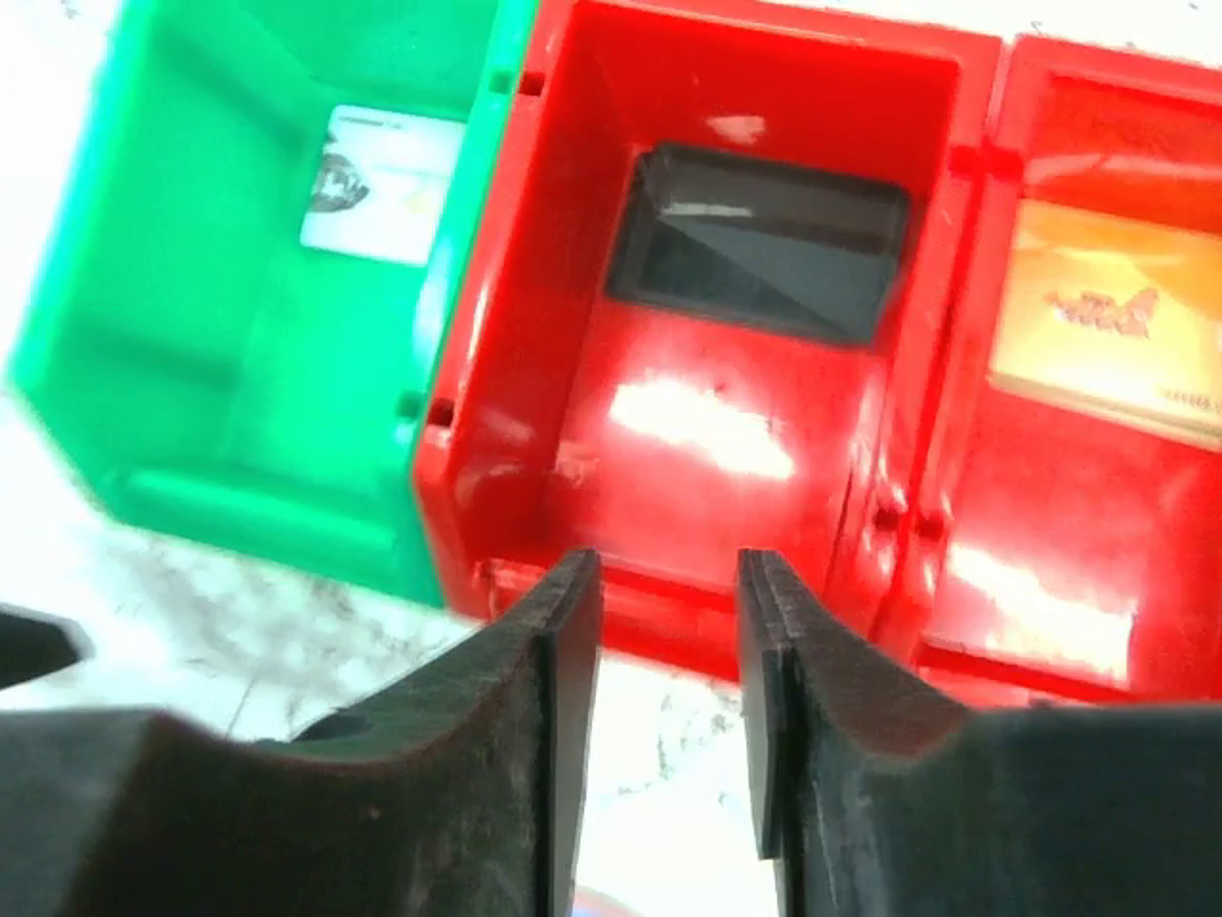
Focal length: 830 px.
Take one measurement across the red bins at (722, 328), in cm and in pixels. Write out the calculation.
Real size ≈ 11.7 cm
Opposite edges: (468, 273), (931, 373)
Size in pixels = sqrt((931 - 468)^2 + (373 - 273)^2) = 474 px
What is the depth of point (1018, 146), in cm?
19.6
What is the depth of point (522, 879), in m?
0.11
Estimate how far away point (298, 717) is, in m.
0.28
